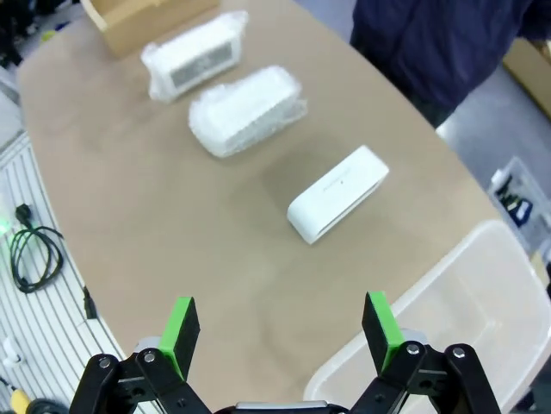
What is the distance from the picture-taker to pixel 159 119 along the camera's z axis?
0.470 m

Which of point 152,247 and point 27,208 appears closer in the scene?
point 152,247

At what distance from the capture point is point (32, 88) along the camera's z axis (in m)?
0.496

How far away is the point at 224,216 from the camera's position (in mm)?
431

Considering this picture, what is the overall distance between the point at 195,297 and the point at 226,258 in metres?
0.068

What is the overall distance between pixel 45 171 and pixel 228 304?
0.400 meters

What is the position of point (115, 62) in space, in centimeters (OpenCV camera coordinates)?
(-31.1, -29.3, 50.5)

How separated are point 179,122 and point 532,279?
0.571m

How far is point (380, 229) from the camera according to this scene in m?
0.429

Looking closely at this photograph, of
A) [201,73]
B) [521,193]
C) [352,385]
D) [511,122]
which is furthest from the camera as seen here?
[511,122]

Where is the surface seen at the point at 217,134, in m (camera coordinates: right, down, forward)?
(-0.073, -0.099, 0.378)

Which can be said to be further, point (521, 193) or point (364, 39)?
point (521, 193)

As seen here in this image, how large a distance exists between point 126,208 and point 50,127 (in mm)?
259

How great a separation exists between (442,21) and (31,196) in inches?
36.01

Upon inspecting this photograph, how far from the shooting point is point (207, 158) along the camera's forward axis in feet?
1.486

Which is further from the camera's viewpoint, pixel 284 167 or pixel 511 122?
pixel 511 122

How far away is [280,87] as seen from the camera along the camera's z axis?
1.303 ft

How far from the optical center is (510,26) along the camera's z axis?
0.335 m

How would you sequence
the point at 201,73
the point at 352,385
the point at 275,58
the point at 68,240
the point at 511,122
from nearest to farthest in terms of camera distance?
1. the point at 352,385
2. the point at 68,240
3. the point at 201,73
4. the point at 275,58
5. the point at 511,122

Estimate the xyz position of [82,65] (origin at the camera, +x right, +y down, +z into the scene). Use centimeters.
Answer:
(-39.7, -30.3, 50.6)

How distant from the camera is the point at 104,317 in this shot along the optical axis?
0.388 metres

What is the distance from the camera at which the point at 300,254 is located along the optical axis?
0.419 metres

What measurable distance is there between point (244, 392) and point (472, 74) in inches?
25.33
